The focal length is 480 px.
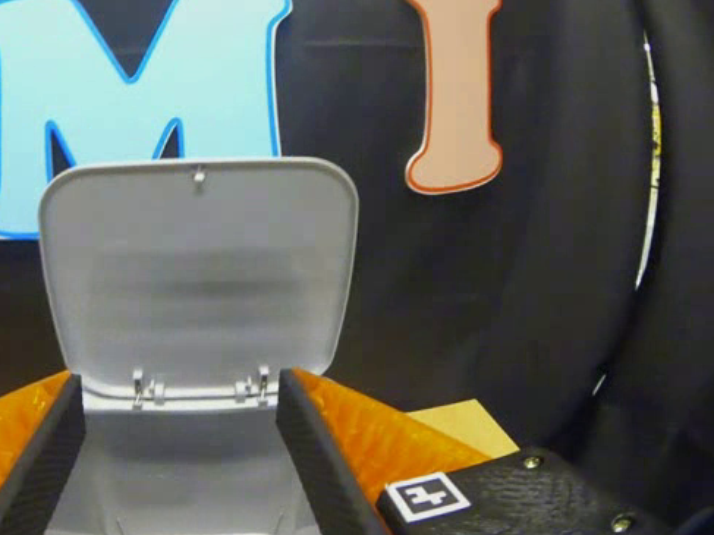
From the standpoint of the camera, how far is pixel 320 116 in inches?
17.84

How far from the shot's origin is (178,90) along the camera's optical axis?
1.251 ft

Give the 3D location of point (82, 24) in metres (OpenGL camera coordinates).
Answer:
(-0.249, 0.264, -0.329)

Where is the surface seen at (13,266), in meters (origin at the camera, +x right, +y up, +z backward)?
(-0.364, -0.013, -0.406)

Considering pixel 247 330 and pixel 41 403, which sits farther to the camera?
pixel 247 330

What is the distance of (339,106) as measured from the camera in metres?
0.457

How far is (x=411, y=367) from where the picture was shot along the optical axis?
2.248 ft

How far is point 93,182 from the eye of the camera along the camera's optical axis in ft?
0.696

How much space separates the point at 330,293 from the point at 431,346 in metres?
0.414

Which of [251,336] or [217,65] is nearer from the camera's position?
[251,336]

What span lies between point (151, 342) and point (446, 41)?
461mm

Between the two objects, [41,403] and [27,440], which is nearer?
[27,440]

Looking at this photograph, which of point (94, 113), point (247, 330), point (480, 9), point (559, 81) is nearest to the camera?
point (247, 330)

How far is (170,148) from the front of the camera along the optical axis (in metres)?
0.397

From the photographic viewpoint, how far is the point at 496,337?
2.351ft

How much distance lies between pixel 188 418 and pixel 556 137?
57.6 cm

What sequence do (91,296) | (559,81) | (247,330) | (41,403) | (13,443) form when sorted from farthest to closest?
(559,81), (247,330), (91,296), (41,403), (13,443)

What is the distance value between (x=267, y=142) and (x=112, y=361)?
0.889 feet

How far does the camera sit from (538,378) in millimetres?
747

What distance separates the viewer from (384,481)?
0.098m

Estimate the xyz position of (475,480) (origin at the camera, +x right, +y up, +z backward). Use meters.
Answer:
(0.030, -0.051, -0.089)

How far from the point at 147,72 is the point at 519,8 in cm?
47.8

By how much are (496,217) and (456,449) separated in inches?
21.21
